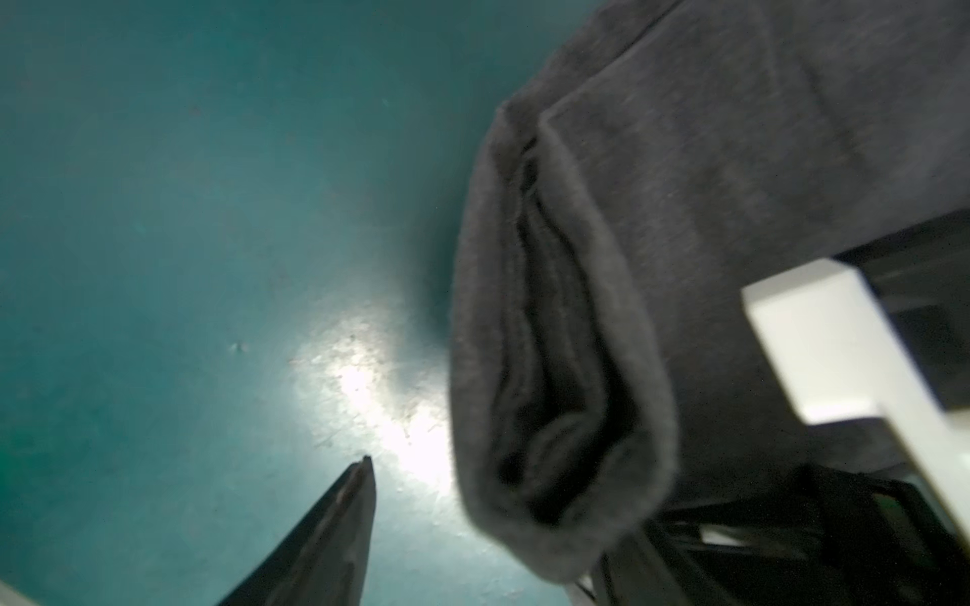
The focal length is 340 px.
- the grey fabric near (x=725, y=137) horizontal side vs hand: Right.
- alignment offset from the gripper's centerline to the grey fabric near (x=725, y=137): 0.082 m right, 0.081 m up.
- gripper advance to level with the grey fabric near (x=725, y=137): 0.062 m.
